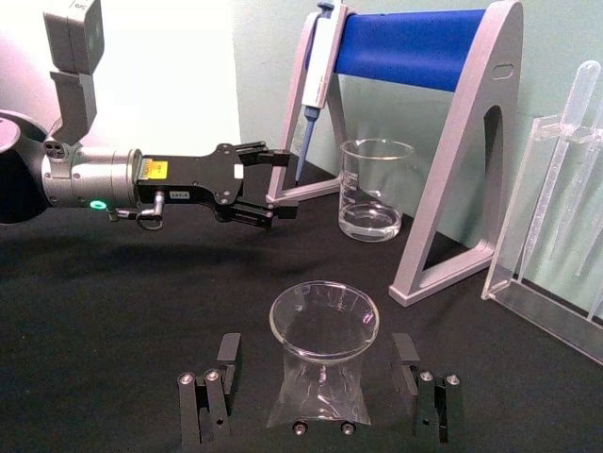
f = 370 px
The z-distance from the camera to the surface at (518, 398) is 28.6 cm.
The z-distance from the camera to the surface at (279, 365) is 31.3 cm.
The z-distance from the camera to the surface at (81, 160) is 32.2 cm.
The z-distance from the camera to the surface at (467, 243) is 48.9 cm.
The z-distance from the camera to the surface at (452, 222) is 50.1 cm.
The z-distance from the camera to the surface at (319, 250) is 47.3 cm.
